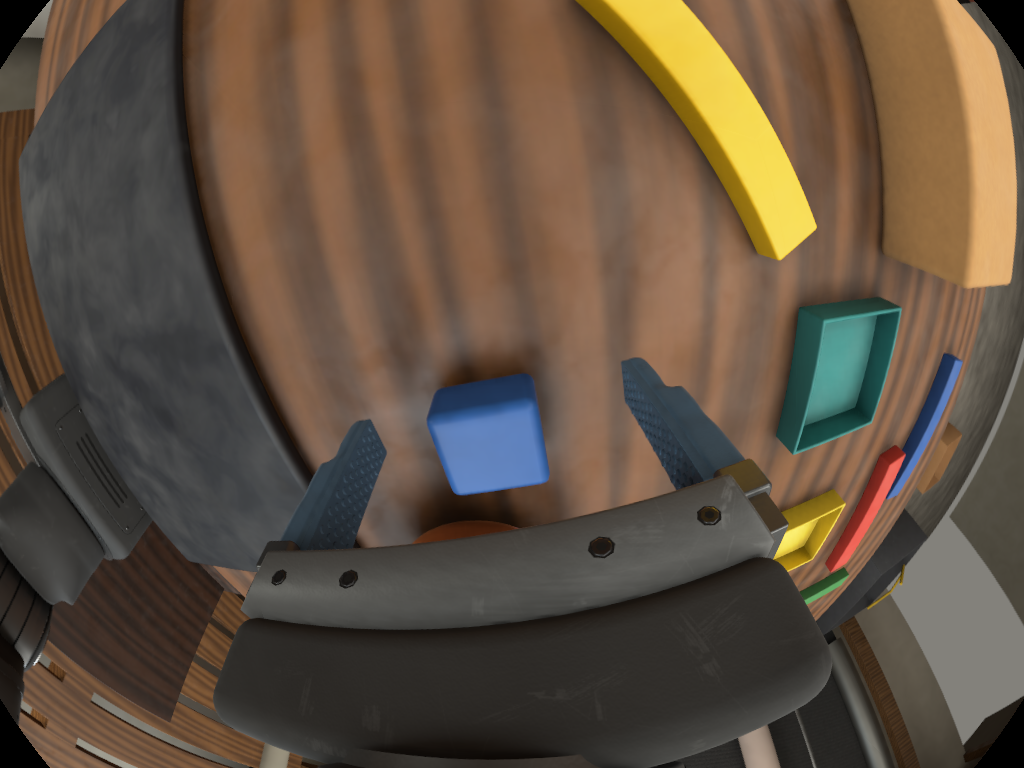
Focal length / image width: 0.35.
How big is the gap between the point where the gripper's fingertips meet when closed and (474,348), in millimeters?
38

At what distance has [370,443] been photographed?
148 mm

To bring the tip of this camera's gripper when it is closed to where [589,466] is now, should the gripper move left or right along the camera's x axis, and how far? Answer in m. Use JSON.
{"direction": "right", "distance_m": 0.055}

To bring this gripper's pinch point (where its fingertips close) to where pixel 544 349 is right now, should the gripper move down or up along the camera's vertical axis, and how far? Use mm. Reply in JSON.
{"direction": "up", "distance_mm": 28}

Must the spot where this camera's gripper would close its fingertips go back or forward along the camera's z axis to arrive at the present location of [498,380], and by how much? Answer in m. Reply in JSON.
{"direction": "forward", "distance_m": 0.023}

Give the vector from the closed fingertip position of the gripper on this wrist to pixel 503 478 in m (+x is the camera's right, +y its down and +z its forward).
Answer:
(0.003, 0.035, 0.021)

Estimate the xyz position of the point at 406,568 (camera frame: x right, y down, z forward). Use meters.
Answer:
(-0.021, 0.036, 0.062)

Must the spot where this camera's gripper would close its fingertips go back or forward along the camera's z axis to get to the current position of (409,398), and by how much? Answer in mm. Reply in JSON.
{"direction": "forward", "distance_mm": 35}

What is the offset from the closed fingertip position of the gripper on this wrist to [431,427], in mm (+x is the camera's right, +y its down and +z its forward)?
(-29, 8, 6)

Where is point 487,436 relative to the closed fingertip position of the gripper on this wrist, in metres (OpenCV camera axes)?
(-0.004, 0.013, 0.009)

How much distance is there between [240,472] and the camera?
19.6 cm

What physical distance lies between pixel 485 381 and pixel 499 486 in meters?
0.053

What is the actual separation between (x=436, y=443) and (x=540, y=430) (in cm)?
4.9

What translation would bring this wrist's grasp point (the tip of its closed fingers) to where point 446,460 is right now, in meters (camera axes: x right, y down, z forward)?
(-0.024, 0.025, 0.015)

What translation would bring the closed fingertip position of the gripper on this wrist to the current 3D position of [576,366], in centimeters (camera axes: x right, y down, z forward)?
(4.0, -2.0, 2.9)

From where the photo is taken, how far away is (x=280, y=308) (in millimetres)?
161

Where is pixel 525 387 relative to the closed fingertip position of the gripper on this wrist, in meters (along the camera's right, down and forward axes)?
(0.013, -0.010, 0.012)

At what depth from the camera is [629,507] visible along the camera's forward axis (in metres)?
0.064

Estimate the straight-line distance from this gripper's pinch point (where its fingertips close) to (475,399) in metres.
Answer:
0.015

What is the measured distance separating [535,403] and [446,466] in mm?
54
